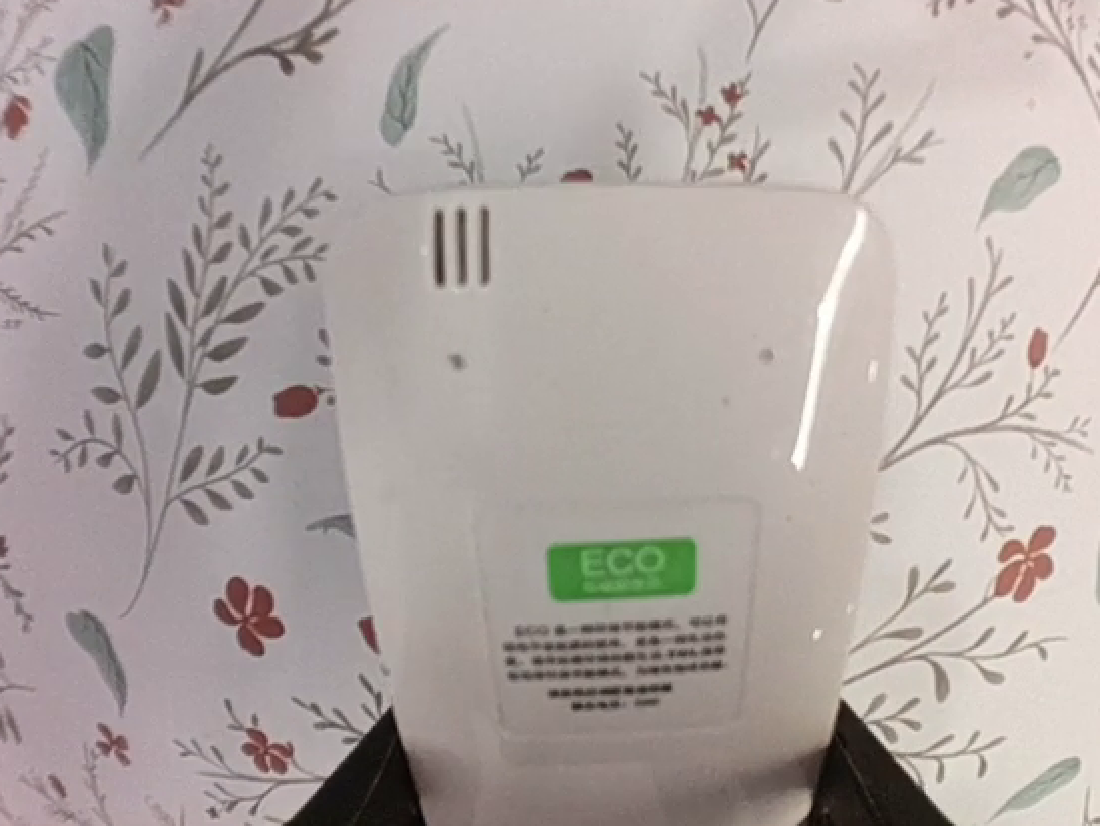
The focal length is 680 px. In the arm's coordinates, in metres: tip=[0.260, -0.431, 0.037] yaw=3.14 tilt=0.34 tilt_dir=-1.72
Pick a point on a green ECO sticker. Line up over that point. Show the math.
Green ECO sticker: at (594, 570)
Going straight down, the gripper lands at: (619, 738)
Gap right in the picture: about -0.003 m
Gap up in the picture: about 0.036 m
Picture right, in the arm's axes = (cos(yaw), sin(yaw)) = (cos(3.14), sin(3.14)) = (-1.000, 0.002)
Picture up, in the arm's axes = (-sin(yaw), cos(yaw)) = (-0.002, -1.000)
Move = gap right * picture right + gap up * picture up = -0.003 * (-1.000, 0.002) + 0.036 * (-0.002, -1.000) = (0.003, -0.036) m
Goal = tip + move = (0.260, -0.431) + (0.003, -0.036) = (0.263, -0.467) m
Distance to move = sqrt(0.003^2 + (-0.036)^2) = 0.036 m
Lined up before moving (within 0.02 m)? 0.036 >= 0.02, so no
